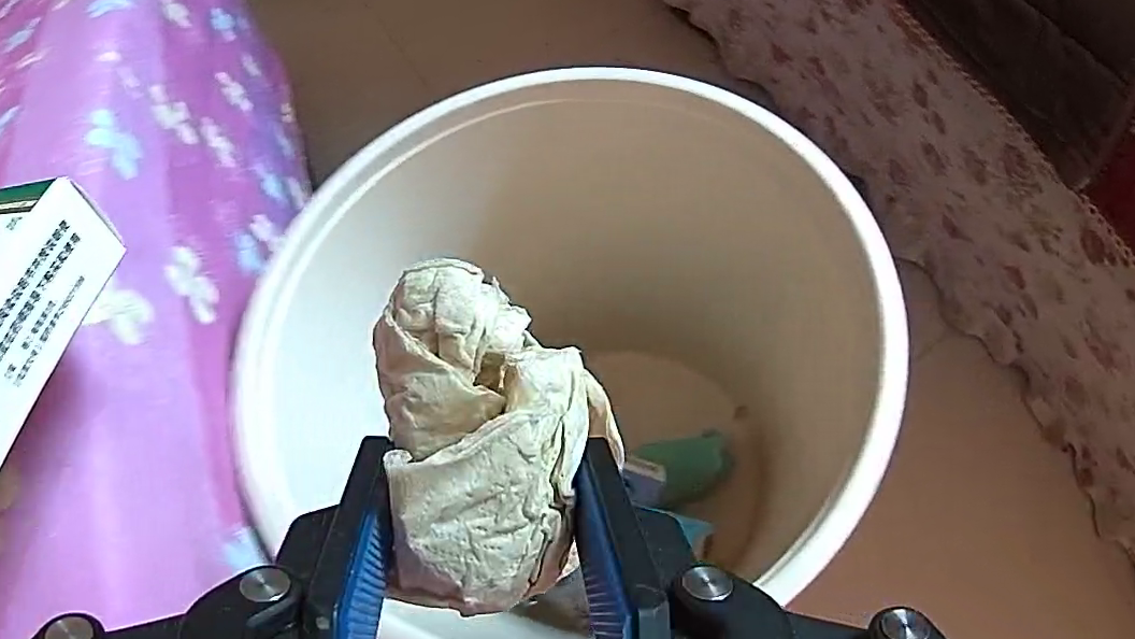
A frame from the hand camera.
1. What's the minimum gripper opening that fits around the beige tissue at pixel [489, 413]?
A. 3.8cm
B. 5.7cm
A.
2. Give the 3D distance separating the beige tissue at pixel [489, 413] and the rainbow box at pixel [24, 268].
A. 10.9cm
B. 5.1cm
A.
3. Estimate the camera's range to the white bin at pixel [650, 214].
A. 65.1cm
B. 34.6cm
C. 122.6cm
B.
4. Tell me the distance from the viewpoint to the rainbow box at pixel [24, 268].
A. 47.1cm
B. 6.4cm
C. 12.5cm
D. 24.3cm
C.
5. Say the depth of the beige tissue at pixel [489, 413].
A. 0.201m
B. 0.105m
B.
